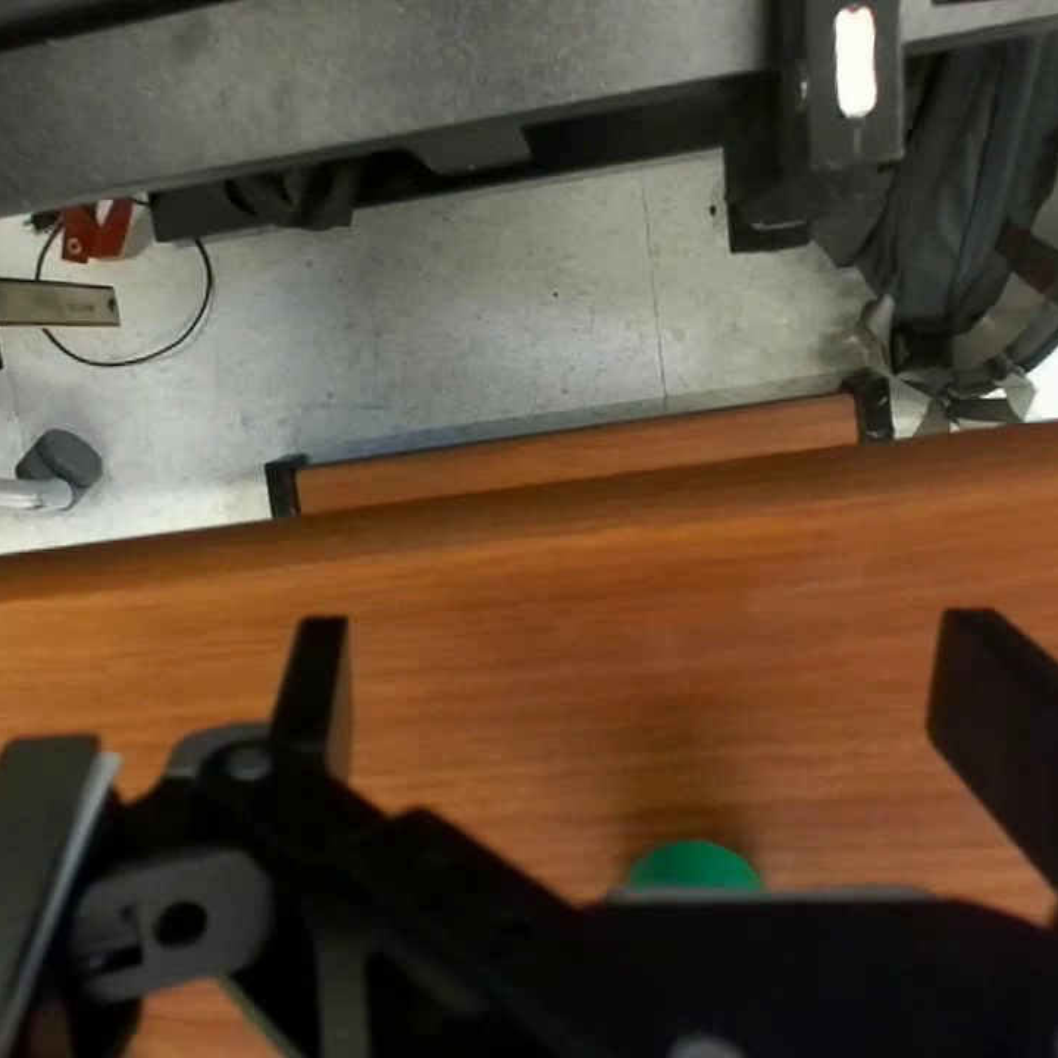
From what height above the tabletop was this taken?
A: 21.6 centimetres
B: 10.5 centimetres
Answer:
A
